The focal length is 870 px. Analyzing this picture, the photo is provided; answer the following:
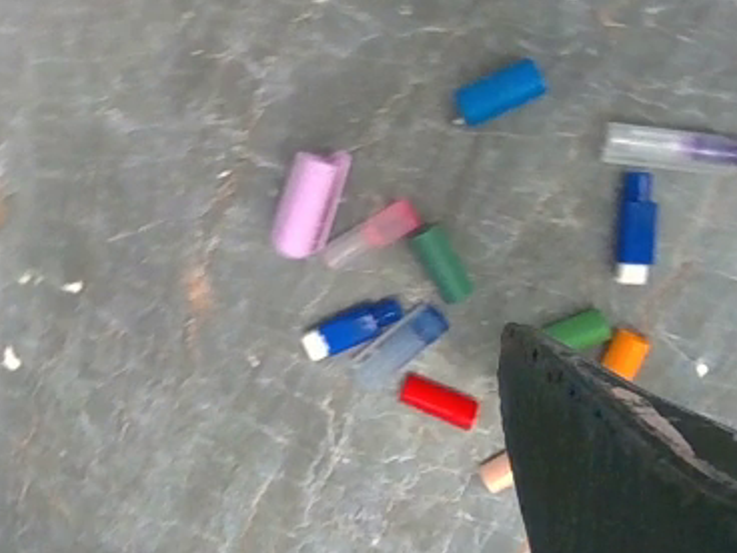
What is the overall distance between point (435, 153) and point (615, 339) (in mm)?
99

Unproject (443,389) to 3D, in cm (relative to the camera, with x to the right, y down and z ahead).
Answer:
(2.9, 4.5, 35.7)

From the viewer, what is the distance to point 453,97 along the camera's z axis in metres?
0.339

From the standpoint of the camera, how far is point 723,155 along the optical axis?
1.091 feet

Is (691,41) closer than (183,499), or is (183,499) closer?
(691,41)

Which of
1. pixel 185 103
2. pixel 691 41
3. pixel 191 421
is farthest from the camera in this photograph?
pixel 191 421

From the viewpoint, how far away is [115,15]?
348 millimetres

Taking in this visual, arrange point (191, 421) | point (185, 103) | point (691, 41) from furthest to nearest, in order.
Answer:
1. point (191, 421)
2. point (185, 103)
3. point (691, 41)

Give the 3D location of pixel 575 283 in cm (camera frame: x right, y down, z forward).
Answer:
(7.8, 0.2, 34.7)

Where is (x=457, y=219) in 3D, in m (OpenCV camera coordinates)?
(0.034, -0.023, 0.348)

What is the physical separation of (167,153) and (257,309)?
7.6cm

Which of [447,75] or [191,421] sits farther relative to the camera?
[191,421]

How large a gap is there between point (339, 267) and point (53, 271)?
0.128 m

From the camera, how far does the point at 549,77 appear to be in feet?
1.101

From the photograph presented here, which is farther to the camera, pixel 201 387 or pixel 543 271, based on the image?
pixel 201 387

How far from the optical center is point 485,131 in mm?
341

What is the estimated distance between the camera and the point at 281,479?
0.374 m

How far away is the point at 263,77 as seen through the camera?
346 millimetres

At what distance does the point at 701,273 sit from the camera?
1.122 ft

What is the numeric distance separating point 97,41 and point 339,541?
23.6 centimetres

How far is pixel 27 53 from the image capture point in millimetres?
354

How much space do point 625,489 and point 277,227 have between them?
0.864 ft
